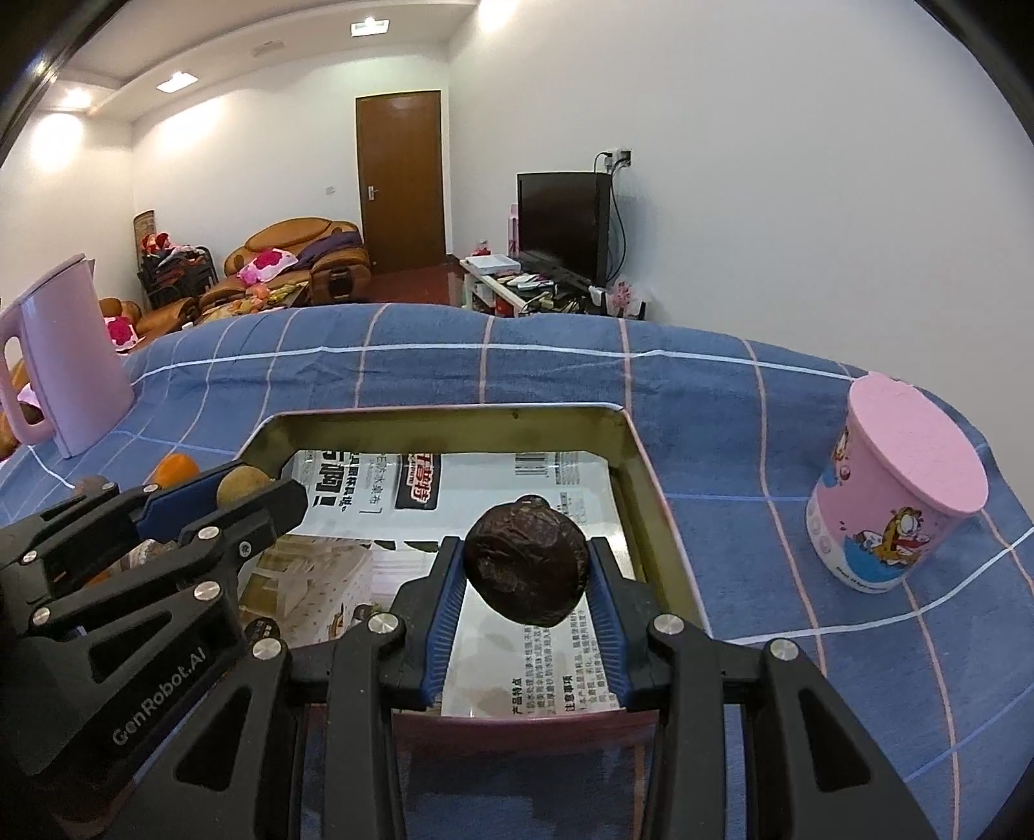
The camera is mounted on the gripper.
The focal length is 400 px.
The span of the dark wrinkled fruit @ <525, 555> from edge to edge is 36 mm.
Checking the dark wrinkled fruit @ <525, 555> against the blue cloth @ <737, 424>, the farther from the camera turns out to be the blue cloth.
